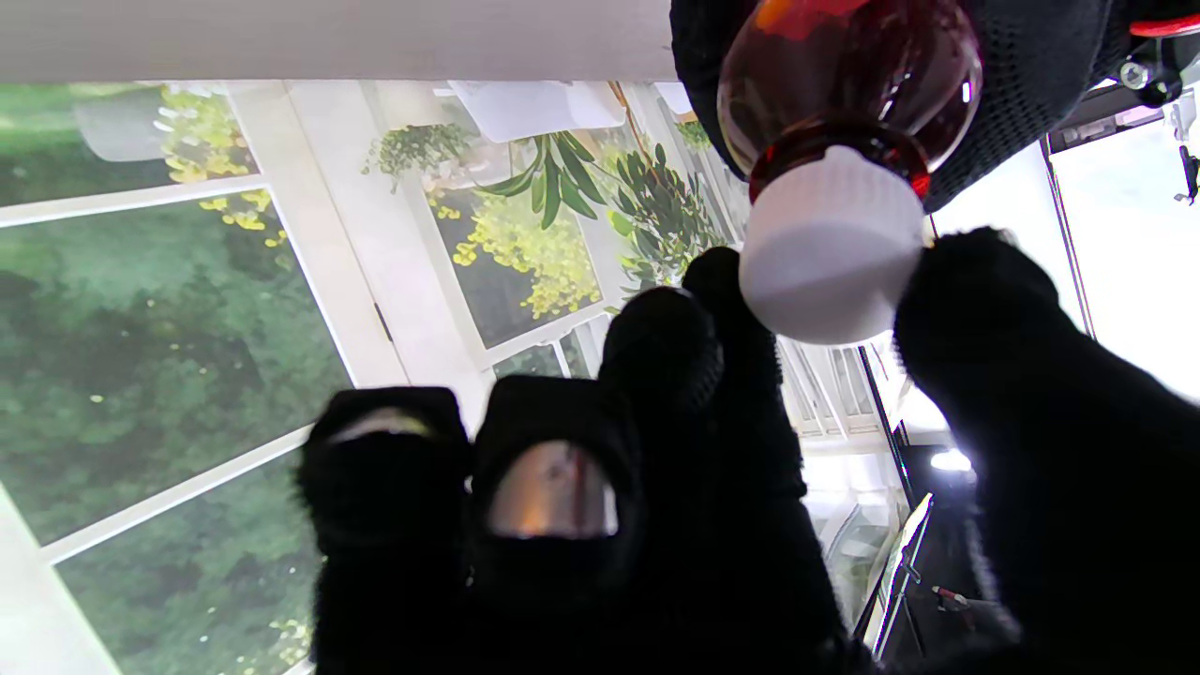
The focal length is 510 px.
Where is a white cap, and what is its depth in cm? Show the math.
Pixel: (831, 251)
Edge pixels: (793, 338), (865, 159)
Apparent size = √((865 − 793)² + (338 − 159)²) = 193 px
Actual size ≈ 3.4 cm
Distance from the camera = focal length × actual size / apparent size = 510 × 3.4 / 193 = 9.0 cm
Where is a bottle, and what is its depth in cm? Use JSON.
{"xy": [851, 73], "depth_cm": 10.3}
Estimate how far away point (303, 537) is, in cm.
41.7
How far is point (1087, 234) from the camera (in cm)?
309.4
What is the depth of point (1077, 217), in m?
3.115
